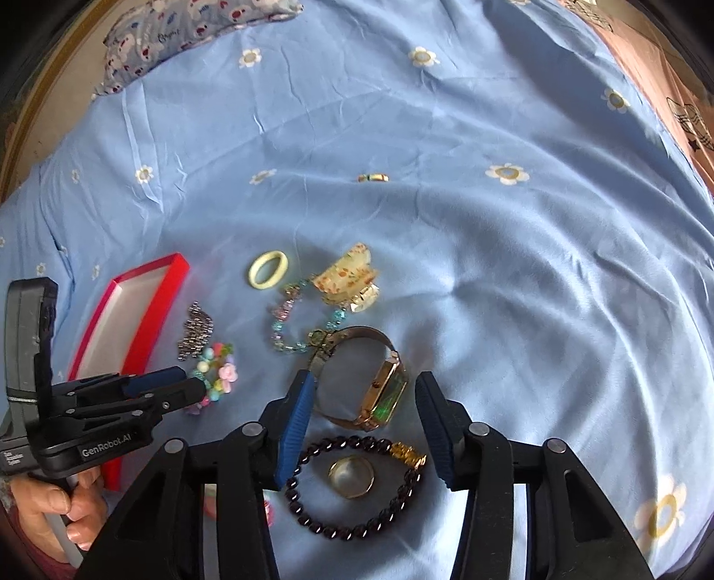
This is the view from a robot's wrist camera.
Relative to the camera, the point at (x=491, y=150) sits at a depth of 26.5 cm.
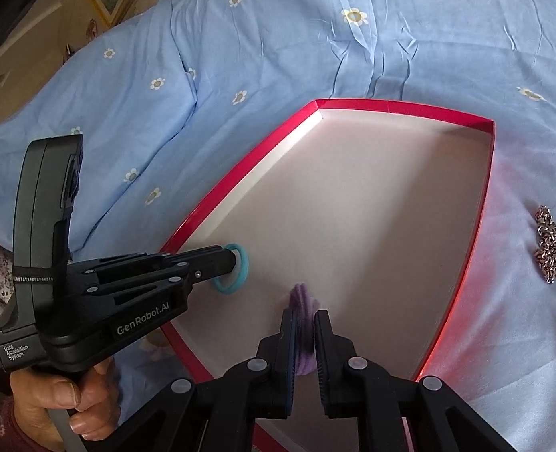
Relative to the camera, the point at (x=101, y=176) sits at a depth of 53.8 cm.
